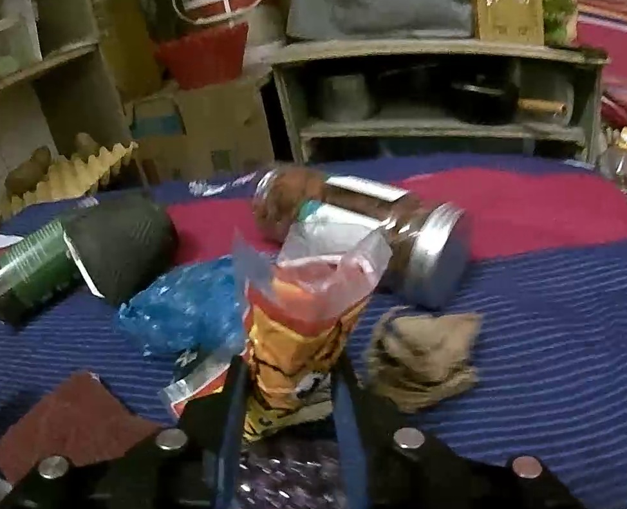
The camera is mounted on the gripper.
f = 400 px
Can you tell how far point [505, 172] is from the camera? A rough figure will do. 12 inches
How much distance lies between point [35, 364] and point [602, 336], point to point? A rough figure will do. 14 inches
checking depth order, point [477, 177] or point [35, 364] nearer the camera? point [35, 364]
